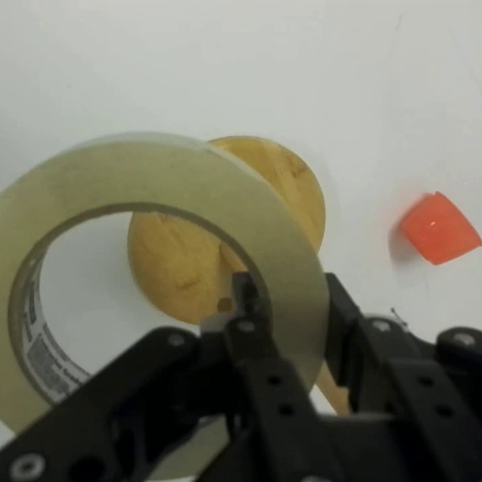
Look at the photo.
Question: How far away from the viewer does the orange-red cup near (440, 229) sit? A rough figure will do.
Answer: around 16 in

Question: 4 in: is the orange-red cup near (440, 229) wider than that?
Answer: no

